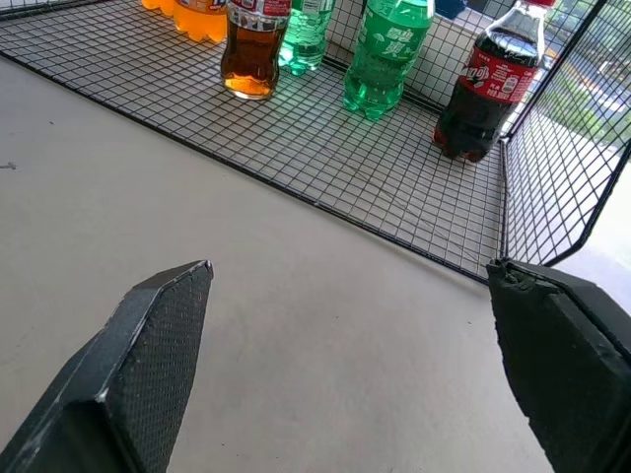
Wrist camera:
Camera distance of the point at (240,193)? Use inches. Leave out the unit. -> 10.6
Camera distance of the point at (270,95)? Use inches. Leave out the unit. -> 14.8
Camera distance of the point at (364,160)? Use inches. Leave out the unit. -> 13.5
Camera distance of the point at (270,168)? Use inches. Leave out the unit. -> 11.8
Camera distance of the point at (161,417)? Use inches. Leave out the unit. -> 2.7
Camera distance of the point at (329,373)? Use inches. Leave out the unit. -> 7.5
